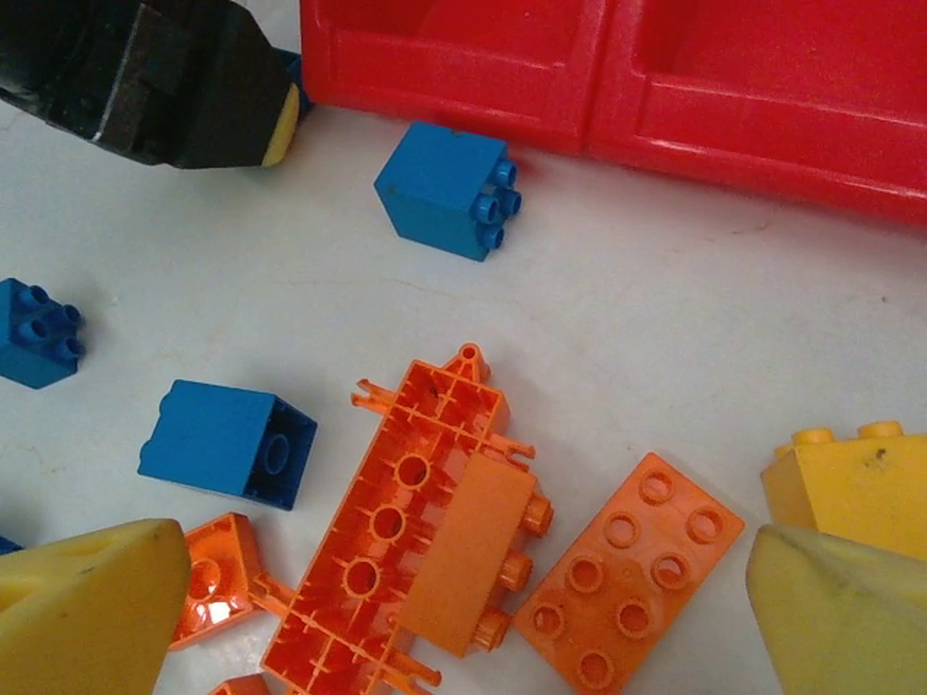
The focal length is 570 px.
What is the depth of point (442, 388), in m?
0.183
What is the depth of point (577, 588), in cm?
15.2
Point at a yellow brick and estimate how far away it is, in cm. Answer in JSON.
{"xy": [858, 491], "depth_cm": 13.2}
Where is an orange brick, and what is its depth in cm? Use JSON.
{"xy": [623, 582], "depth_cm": 15.4}
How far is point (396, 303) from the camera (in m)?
0.216
